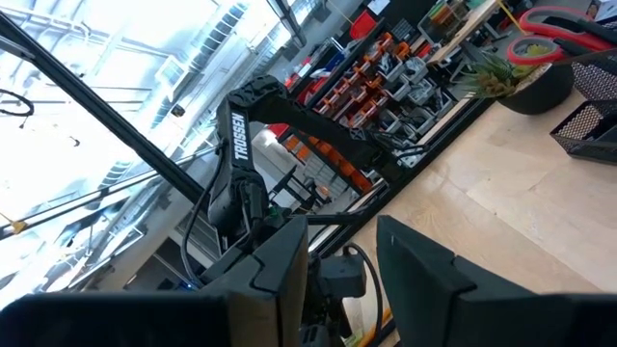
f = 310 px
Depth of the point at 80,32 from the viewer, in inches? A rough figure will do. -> It's 109 in away.
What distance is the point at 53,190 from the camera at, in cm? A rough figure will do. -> Approximately 362 cm.
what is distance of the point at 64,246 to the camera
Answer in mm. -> Estimated at 4103 mm.
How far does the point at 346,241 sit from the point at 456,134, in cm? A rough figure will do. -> I get 34 cm.
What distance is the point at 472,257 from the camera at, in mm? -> About 367 mm.
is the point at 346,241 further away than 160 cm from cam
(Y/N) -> N
